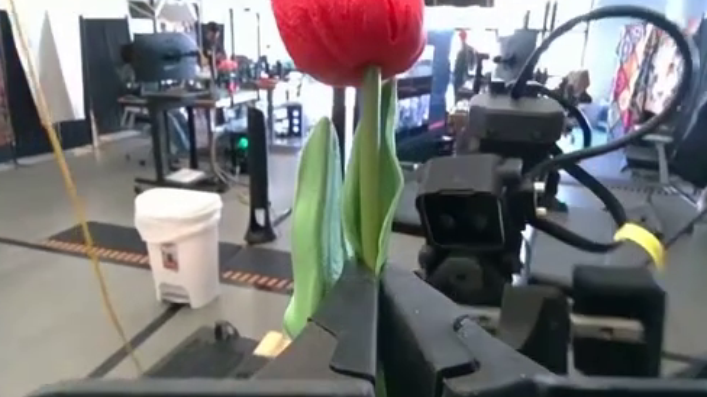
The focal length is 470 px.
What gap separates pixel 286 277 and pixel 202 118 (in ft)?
8.07

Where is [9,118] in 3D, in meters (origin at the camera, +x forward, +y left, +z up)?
(4.683, 3.568, 0.835)

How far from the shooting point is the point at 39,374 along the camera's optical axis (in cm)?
200.0

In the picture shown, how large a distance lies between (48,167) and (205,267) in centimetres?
356.2

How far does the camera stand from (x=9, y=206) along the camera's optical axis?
3871 millimetres

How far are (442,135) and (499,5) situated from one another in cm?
359.3

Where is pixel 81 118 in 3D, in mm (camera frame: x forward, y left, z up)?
(5314, 3163, 936)

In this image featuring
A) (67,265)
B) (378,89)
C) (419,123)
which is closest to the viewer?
(378,89)

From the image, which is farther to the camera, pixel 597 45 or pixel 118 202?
pixel 597 45

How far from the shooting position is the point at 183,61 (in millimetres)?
4166

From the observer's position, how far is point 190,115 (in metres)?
4.47

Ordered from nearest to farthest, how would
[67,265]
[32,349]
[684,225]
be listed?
[32,349] < [67,265] < [684,225]

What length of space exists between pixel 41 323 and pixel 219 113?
2836 mm

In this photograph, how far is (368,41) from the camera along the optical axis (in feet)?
0.33

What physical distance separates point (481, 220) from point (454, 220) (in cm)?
1.5

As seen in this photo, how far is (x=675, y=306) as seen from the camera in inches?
106.29

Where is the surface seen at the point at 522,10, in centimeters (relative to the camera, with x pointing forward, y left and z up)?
(477.5, -167.7, 186.9)

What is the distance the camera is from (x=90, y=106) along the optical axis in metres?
5.25

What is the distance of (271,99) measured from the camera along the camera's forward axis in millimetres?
5158

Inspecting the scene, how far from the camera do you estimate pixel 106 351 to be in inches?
85.51

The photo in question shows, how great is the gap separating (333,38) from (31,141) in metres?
6.02

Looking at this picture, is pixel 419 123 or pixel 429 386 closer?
pixel 429 386

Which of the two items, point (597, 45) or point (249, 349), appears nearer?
point (249, 349)
